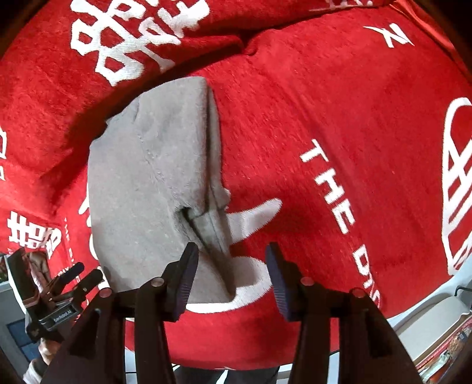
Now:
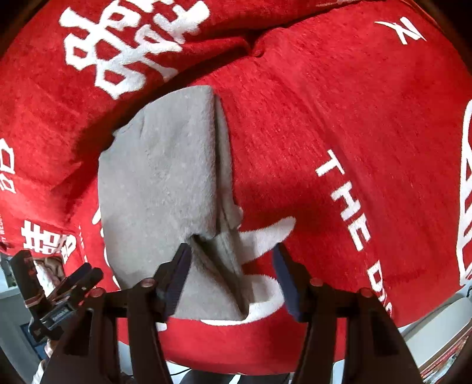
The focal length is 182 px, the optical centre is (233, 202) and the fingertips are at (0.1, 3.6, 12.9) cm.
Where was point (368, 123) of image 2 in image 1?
[351, 115]
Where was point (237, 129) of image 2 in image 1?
[227, 117]
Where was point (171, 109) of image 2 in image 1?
[166, 96]
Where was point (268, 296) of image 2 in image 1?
[256, 279]
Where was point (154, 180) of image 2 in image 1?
[145, 161]
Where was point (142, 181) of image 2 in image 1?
[133, 163]
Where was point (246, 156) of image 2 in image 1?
[235, 142]
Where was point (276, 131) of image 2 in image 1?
[264, 120]
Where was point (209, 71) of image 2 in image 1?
[203, 65]
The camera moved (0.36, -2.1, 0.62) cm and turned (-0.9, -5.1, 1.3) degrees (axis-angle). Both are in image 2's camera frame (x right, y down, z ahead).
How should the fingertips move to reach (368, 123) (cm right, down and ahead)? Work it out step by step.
In image 1: (351, 115)
Lens distortion: too large to triangulate
Depth: about 13.7 cm
Right of the camera: about 14.0 cm
Down from the camera: about -8.2 cm
Offset = (right, down, depth) - fingertips = (14.0, -8.2, 13.7) - (0.1, 3.6, 12.9) = (13.9, -11.8, 0.8) cm
Between the fingers? no
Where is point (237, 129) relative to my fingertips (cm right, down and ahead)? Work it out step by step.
In image 1: (227, 117)
Lens distortion: too large to triangulate
Depth: about 18.4 cm
Right of the camera: about 0.4 cm
Down from the camera: about -7.8 cm
Offset = (right, down, depth) - fingertips = (0.4, -7.8, 18.4) - (0.1, 3.6, 12.9) = (0.3, -11.4, 5.5) cm
Between the fingers? no
